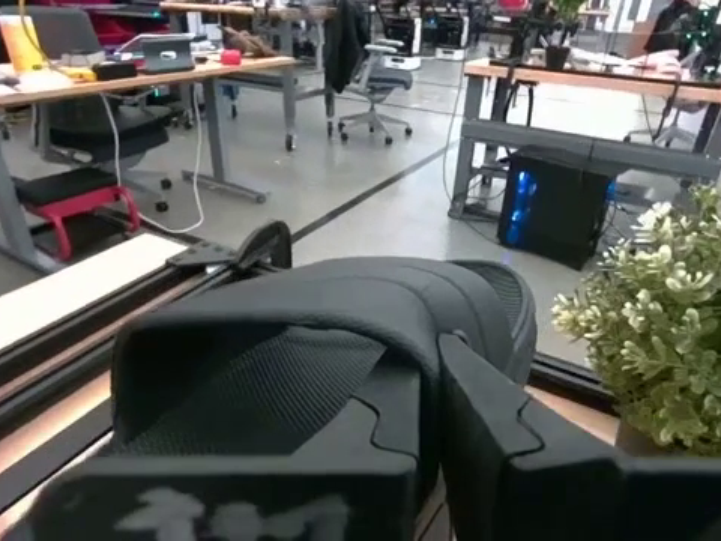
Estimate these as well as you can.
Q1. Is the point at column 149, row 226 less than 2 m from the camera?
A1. no

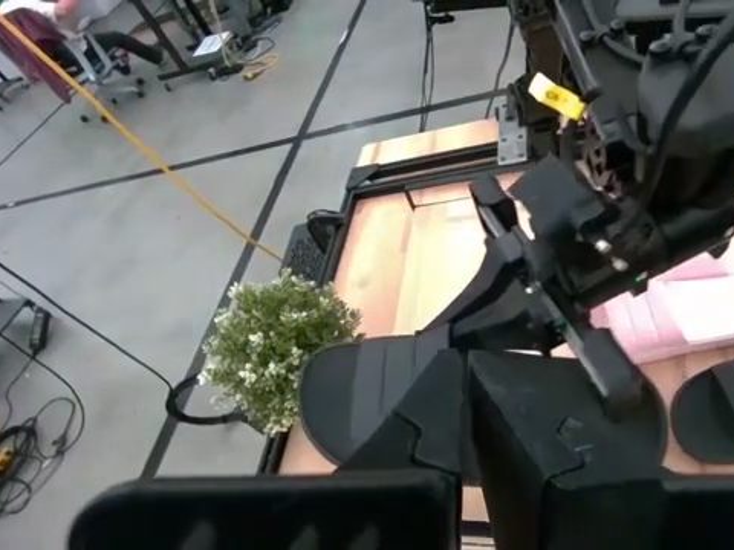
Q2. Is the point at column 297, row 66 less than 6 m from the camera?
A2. yes

